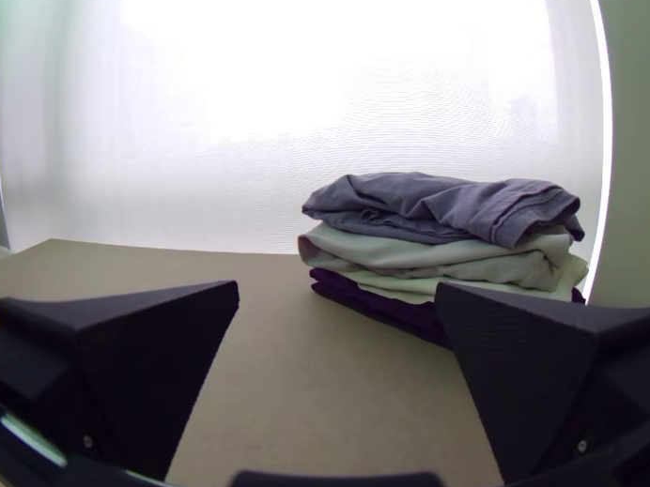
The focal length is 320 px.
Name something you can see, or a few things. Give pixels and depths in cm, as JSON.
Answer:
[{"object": "cream cloth", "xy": [413, 285], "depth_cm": 30.4}, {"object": "dark cloth", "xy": [384, 312], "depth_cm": 35.4}, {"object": "pale grey garment", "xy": [452, 251], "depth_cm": 27.4}]

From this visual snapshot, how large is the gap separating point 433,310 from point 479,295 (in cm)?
23.4

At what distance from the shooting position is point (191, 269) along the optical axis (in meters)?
0.532

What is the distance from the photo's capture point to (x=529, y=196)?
0.245 meters

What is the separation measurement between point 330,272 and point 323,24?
46.9cm

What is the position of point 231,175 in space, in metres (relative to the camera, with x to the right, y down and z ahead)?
(-0.193, -0.136, 0.635)

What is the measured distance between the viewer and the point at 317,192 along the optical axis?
42.5cm

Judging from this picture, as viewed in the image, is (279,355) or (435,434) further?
(279,355)

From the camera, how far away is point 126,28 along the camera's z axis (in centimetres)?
55.1

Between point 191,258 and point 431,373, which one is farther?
point 191,258

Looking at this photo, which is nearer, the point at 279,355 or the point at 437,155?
the point at 279,355

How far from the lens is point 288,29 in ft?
1.735

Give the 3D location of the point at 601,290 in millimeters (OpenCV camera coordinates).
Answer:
(686, 143, 582)

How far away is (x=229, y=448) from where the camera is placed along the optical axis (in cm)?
20.0

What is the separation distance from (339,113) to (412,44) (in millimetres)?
199

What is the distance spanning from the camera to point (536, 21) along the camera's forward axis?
0.445 m

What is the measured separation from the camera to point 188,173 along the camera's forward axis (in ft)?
2.121

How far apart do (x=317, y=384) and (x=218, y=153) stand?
51.7 centimetres
